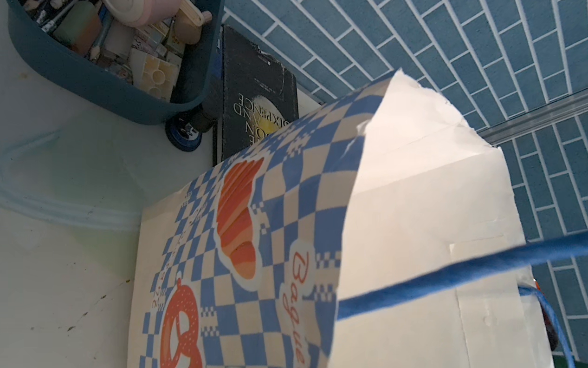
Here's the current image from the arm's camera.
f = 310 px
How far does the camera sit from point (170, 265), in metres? 0.192 m.
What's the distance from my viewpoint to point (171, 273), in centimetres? 18.6 cm.
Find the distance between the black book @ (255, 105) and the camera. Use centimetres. 45.0 cm.
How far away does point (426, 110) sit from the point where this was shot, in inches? 6.3 in.
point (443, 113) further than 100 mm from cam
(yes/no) Yes.
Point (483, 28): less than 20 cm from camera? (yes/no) No.
